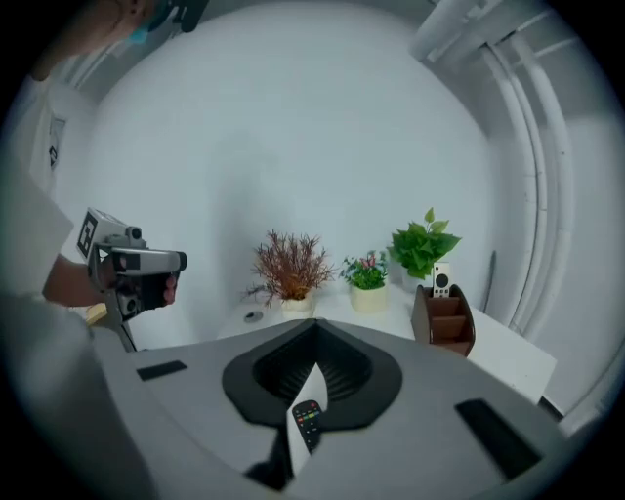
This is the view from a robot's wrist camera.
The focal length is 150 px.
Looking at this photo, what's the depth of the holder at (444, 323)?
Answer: That's 0.241 m.
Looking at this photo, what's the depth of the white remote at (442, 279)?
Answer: That's 0.293 m.
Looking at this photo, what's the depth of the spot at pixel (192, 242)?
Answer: That's 0.519 m.
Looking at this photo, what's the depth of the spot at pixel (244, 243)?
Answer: That's 0.536 m.
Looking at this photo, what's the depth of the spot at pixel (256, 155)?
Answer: That's 0.474 m.
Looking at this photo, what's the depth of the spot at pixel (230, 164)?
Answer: That's 0.473 m.
